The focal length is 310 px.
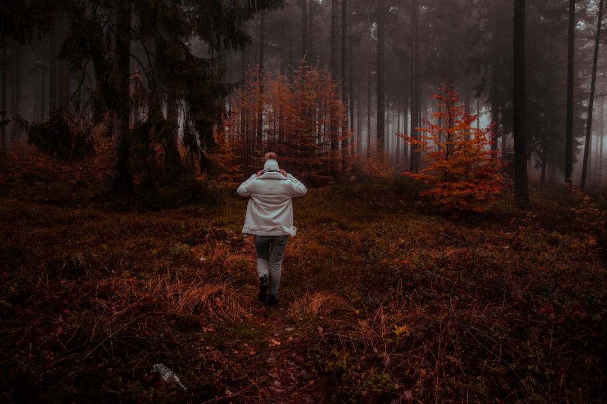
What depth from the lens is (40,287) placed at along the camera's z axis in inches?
138

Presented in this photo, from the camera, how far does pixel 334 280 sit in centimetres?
518

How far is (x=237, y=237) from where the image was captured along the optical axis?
7055mm

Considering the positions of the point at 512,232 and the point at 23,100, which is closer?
the point at 512,232

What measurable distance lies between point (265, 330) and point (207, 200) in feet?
19.1

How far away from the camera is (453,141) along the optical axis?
387 inches

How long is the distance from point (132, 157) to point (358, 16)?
2183 cm

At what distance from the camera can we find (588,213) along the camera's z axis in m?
8.57

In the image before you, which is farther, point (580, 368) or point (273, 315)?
point (273, 315)

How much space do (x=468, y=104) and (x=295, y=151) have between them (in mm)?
24241

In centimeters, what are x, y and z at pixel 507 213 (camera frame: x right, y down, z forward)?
(650, 37, 993)

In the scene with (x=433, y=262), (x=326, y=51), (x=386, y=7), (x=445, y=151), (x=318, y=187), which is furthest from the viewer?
(x=326, y=51)

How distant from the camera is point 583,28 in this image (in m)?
23.3

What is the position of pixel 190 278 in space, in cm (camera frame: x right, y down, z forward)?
(-170, 115, 467)

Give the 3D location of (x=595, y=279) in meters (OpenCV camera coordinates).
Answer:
(4.35, 1.15, 4.63)

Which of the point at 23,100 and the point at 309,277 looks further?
the point at 23,100

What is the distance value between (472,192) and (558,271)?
4.41 m

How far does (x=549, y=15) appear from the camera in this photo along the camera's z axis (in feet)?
65.5

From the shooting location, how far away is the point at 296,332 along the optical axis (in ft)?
12.5

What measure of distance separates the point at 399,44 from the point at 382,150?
1546 centimetres

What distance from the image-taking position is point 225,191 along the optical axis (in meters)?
11.2

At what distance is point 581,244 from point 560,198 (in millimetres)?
9154

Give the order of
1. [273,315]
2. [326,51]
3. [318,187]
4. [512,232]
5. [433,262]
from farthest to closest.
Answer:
1. [326,51]
2. [318,187]
3. [512,232]
4. [433,262]
5. [273,315]
